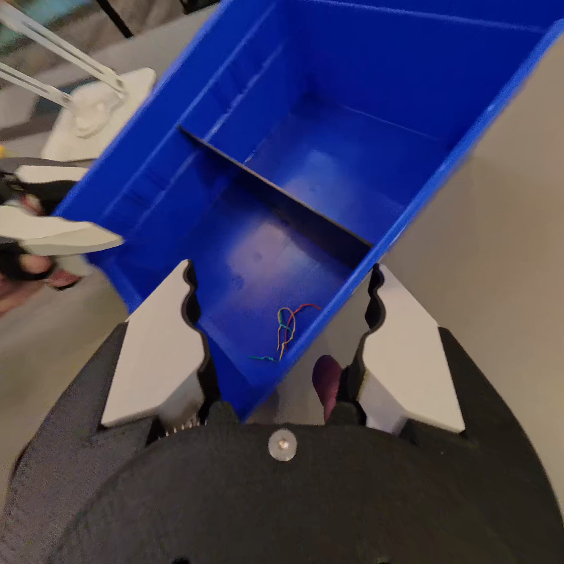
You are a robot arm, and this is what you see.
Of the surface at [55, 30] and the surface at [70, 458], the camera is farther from the surface at [55, 30].
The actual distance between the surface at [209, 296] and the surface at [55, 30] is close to 4558 millimeters.
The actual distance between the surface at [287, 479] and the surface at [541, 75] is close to 319 millimeters.
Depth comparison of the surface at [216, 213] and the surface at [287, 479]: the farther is the surface at [216, 213].
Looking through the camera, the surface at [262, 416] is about 196 millimeters away.
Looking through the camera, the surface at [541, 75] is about 187 millimeters away.
